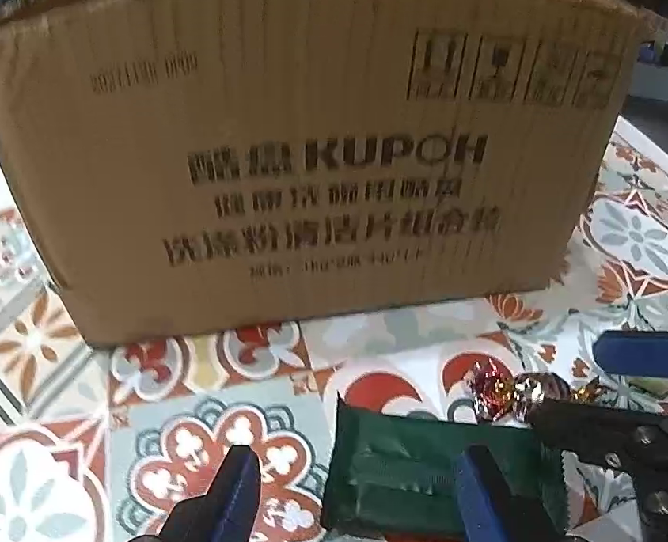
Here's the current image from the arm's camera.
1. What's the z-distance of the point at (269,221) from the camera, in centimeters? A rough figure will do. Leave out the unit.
17
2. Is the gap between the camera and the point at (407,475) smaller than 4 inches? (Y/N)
N
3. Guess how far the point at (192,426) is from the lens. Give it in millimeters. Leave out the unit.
183
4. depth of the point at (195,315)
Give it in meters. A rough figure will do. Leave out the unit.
0.20
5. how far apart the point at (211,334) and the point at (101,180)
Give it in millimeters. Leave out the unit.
94
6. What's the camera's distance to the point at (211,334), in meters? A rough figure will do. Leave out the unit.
0.22
